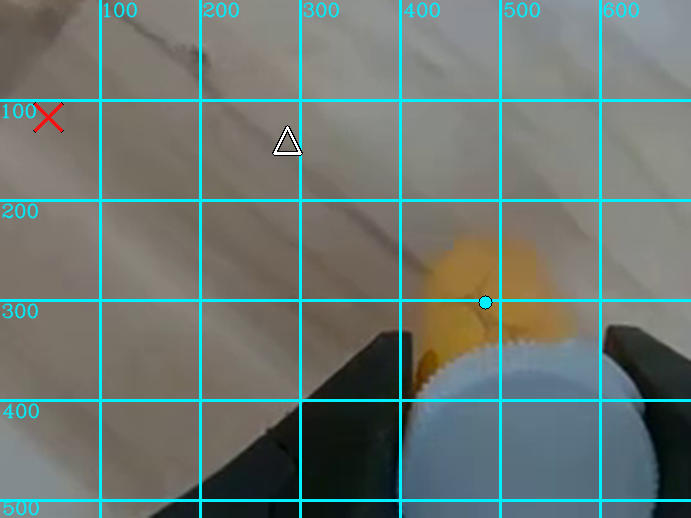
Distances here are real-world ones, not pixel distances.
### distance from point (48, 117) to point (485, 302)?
9.6 cm

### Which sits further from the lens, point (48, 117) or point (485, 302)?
Point (48, 117), I'd say.

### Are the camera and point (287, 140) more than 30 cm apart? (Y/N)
N

